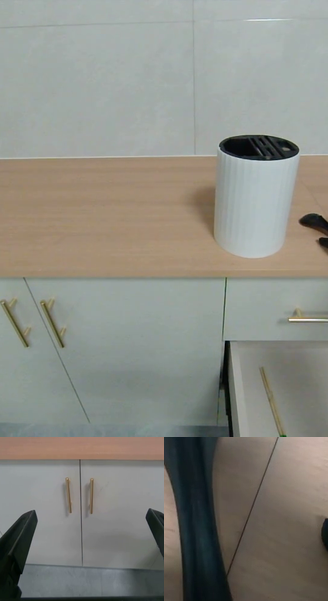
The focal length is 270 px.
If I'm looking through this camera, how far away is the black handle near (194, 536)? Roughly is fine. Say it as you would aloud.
thirteen centimetres
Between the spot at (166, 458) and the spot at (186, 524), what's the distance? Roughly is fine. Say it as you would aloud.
four centimetres
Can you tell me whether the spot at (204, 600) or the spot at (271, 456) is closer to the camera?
the spot at (204, 600)
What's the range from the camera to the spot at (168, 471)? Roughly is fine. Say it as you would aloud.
fourteen centimetres
